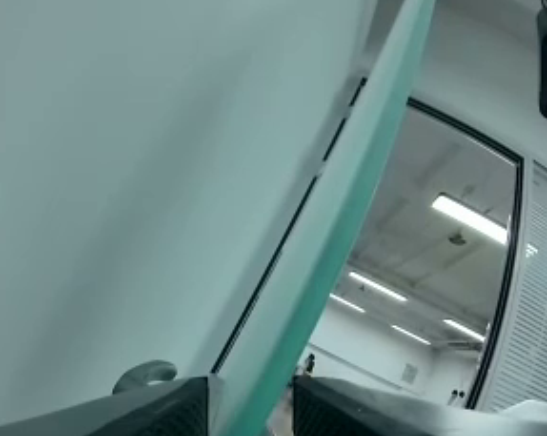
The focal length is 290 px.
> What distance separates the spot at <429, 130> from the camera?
Around 2932 mm.
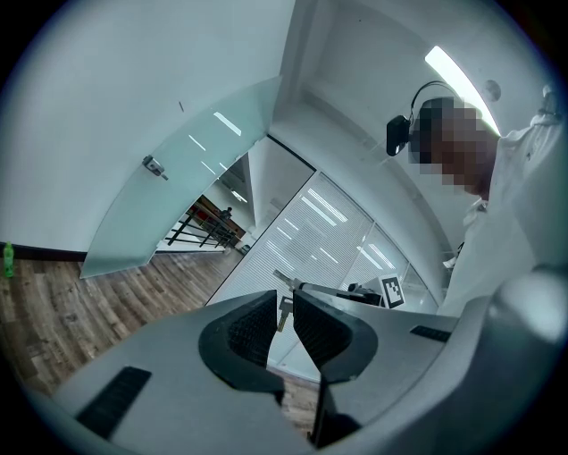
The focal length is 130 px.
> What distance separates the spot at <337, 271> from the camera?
Around 1597 mm.
